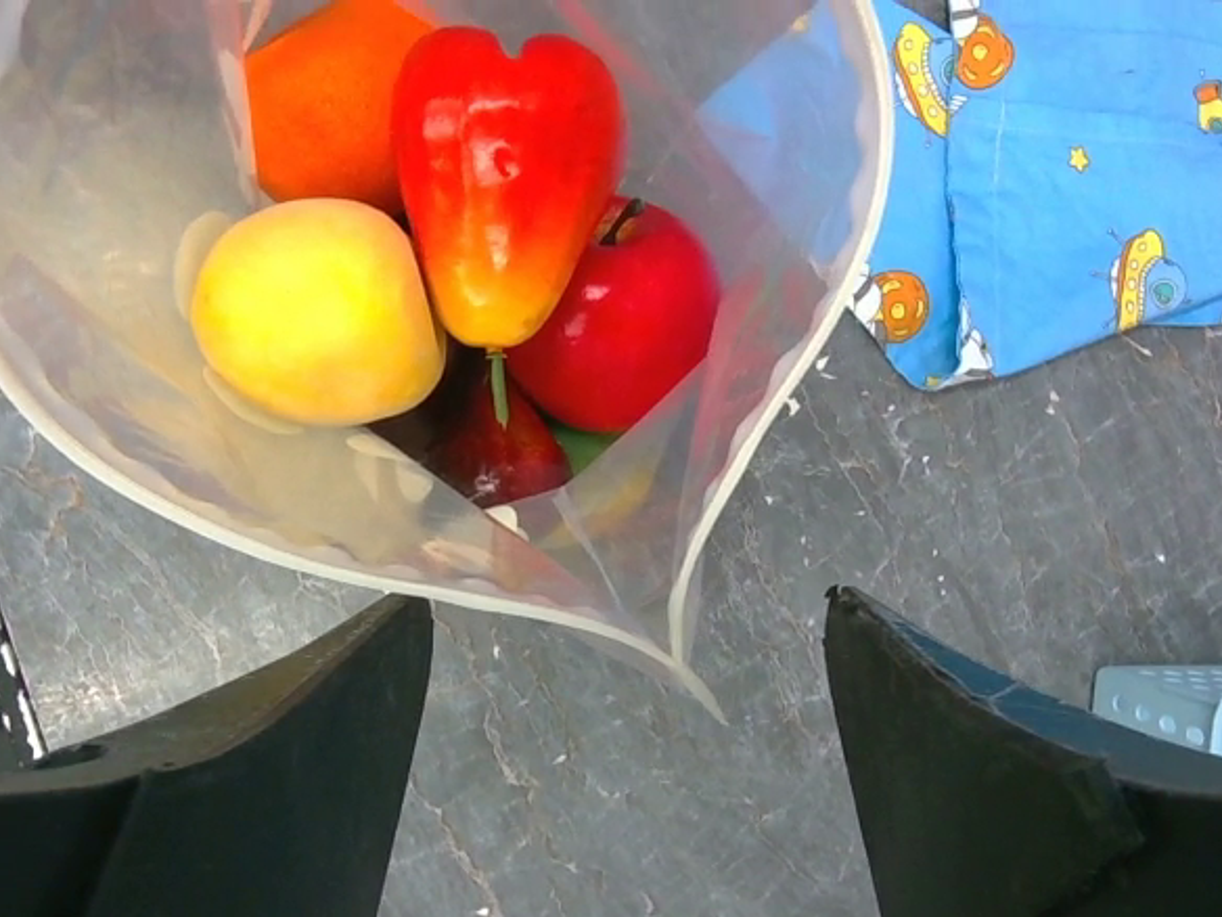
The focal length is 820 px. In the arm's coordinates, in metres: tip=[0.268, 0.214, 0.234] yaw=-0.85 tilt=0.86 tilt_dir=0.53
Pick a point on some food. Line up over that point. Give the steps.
Food: at (312, 323)
Spot straight below the gripper: (525, 516)
Offset right in the picture ≈ -0.064 m
Offset up in the picture ≈ 0.058 m
Picture right, in the arm's axes = (cos(yaw), sin(yaw)) = (cos(-0.85), sin(-0.85)) = (0.660, -0.751)
Picture up, in the arm's axes = (-sin(yaw), cos(yaw)) = (0.751, 0.660)
Move = offset right × picture right + offset up × picture up = -0.064 × (0.660, -0.751) + 0.058 × (0.751, 0.660) = (0.001, 0.086) m
Goal = tip + move = (0.268, 0.214) + (0.001, 0.086) = (0.269, 0.300) m
Length of the move = √(0.001² + 0.086²) = 0.086 m
Already lined up (within 0.02 m)? 0.086 ≥ 0.02, so no
